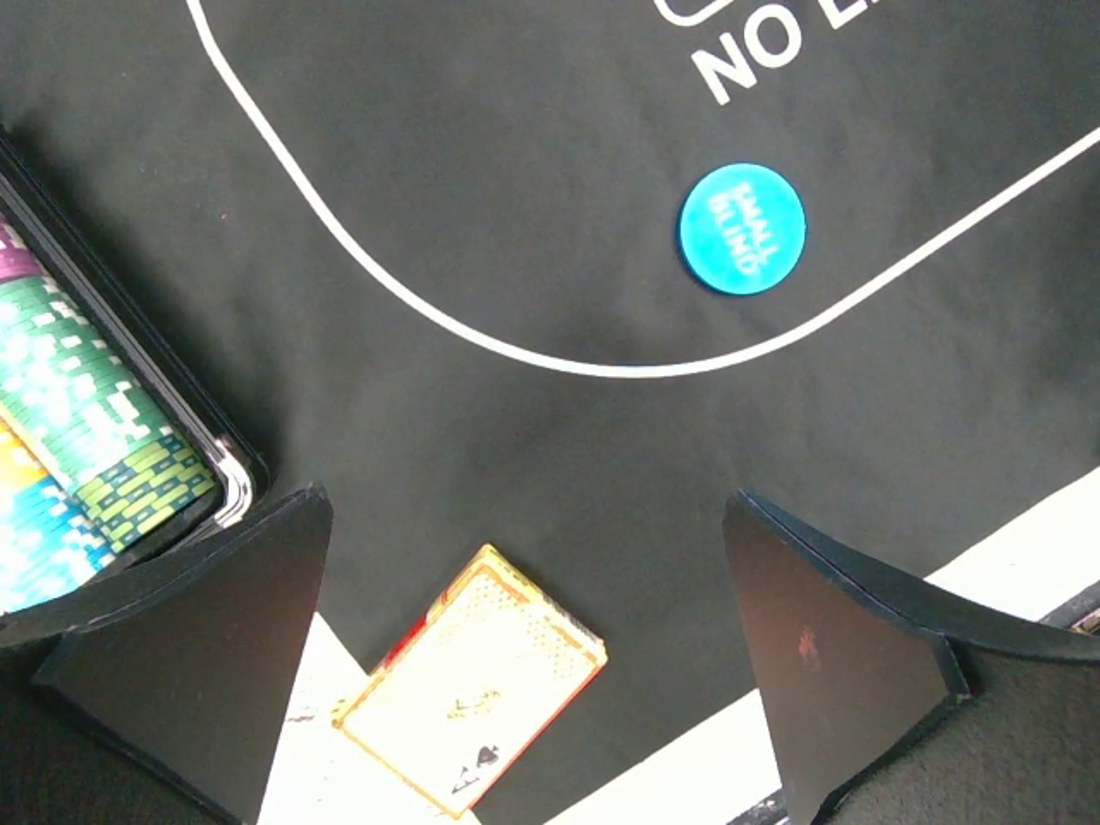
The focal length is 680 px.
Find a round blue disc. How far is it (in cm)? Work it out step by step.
Location: (743, 219)
Endpoints: (742, 164), (742, 294)
Size in pixels = 294 - 164 = 130 px
Real size: about 5.0 cm
Depth = focal length * real size / size in pixels = 680 * 5.0 / 130 = 26.2 cm
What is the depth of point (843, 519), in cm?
28.7
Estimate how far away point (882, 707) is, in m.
0.079
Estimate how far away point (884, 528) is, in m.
0.289
